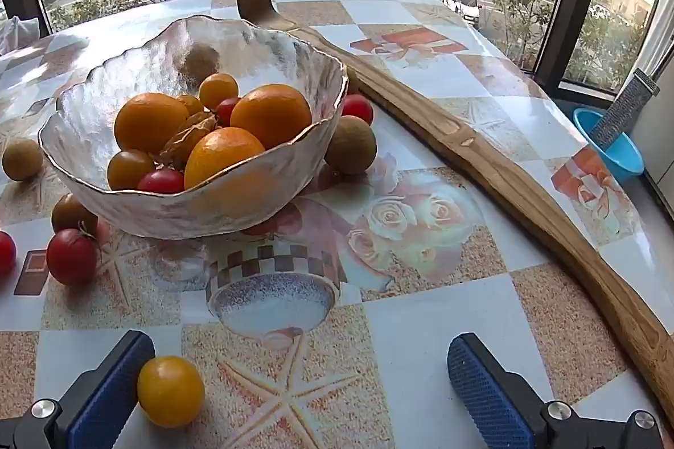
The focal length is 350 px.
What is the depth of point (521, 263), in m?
0.131
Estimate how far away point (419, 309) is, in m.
0.121
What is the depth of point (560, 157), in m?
0.170
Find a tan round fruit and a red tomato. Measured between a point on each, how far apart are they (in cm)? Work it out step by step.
Tan round fruit: pixel (351, 148), depth ≈ 14.6 cm
Red tomato: pixel (73, 251), depth ≈ 11.5 cm
Difference across the image ≈ 11.7 cm
Depth difference = 14.6 − 11.5 = 3.1 cm
Distance = √(difference across the image² + depth difference²) = √(11.7² + 3.1²) = 12.1 cm
